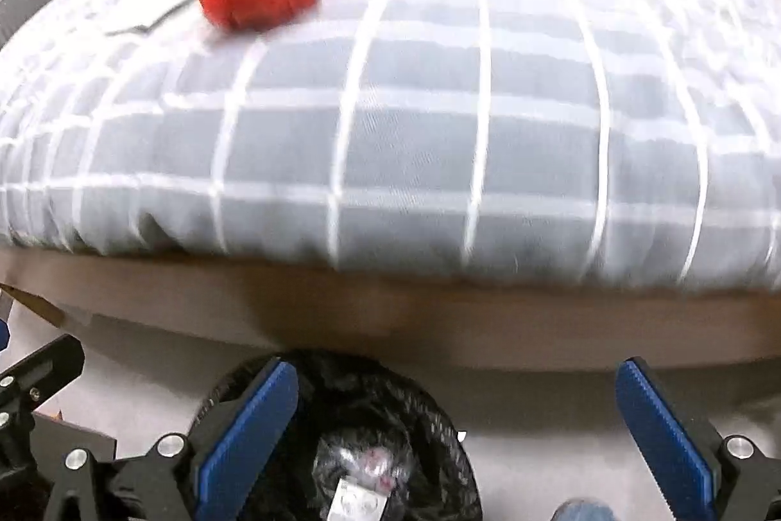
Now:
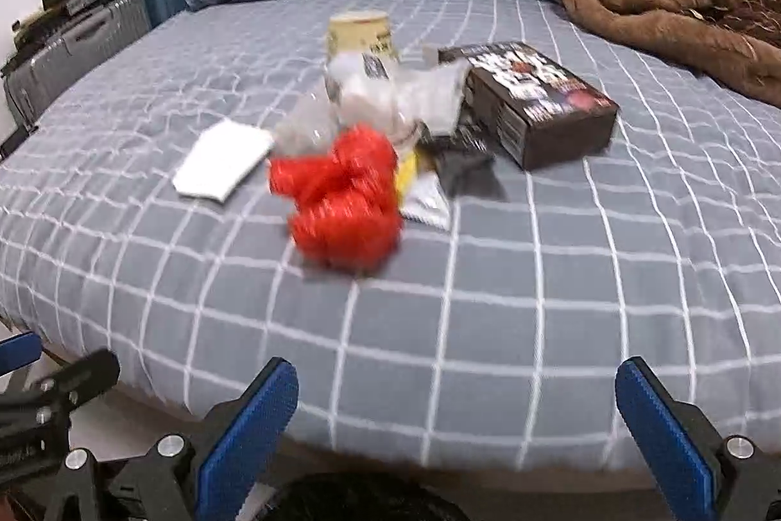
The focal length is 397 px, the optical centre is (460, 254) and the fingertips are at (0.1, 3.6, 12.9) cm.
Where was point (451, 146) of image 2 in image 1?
out of view
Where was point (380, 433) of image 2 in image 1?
[274, 205]
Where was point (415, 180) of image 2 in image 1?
out of view
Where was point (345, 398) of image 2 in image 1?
[234, 163]
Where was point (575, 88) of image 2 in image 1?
out of view
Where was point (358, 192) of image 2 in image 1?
out of view
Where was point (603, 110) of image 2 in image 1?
out of view
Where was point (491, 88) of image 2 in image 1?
out of view
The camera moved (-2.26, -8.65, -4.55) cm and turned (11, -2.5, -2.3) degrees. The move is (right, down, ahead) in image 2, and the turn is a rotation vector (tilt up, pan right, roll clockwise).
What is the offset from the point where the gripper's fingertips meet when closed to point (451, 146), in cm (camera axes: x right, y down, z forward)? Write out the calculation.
Match in image 1: out of view, so can't triangulate
Depth ≈ 25.4 cm
Right of the camera ≈ -0.6 cm
Down from the camera ≈ -7.1 cm
From the fingertips = (right, down, depth) − fingertips = (-0.6, -7.1, 25.4) − (0.1, 3.6, 12.9) = (-0.7, -10.7, 12.5) cm
Between the fingers? no
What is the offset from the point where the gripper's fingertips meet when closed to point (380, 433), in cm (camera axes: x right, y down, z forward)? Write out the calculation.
Match in image 1: (274, 205)
Lens distortion: too large to triangulate
Depth ≈ 18.6 cm
Right of the camera ≈ -4.1 cm
Down from the camera ≈ 9.2 cm
From the fingertips = (right, down, depth) − fingertips = (-4.1, 9.2, 18.6) − (0.1, 3.6, 12.9) = (-4.2, 5.6, 5.7) cm
Between the fingers? no
